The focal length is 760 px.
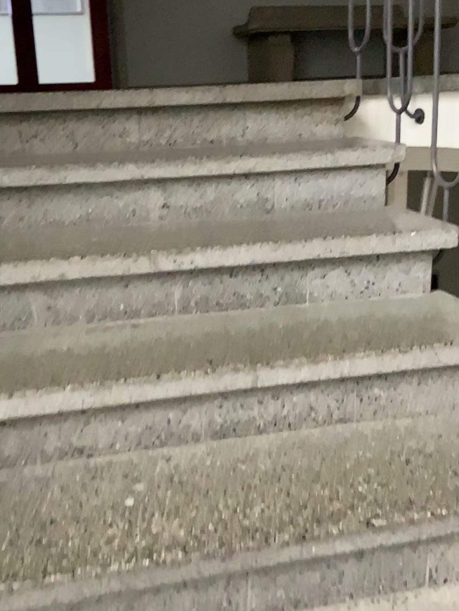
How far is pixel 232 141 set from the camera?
85.2 inches

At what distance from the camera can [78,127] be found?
2105 millimetres

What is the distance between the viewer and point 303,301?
1.72 metres

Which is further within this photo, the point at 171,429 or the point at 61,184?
the point at 61,184

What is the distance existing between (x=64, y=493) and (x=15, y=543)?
0.16 m

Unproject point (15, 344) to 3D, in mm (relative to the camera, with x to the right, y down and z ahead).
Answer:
(-445, 80, 1570)

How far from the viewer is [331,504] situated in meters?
1.26

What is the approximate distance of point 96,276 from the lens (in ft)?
5.23

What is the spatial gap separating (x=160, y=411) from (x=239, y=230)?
579mm

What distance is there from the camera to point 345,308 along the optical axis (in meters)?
1.71

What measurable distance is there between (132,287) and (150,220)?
269 millimetres

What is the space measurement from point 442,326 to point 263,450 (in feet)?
1.51

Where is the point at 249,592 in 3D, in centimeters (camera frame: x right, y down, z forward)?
(3, 45, 120)

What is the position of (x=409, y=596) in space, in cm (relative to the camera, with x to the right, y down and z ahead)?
(30, 48, 127)

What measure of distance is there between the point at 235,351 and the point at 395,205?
703 mm

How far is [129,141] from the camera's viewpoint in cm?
209

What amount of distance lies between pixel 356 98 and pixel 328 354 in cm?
101

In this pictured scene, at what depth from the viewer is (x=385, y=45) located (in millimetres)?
2061

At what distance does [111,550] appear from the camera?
44.9 inches
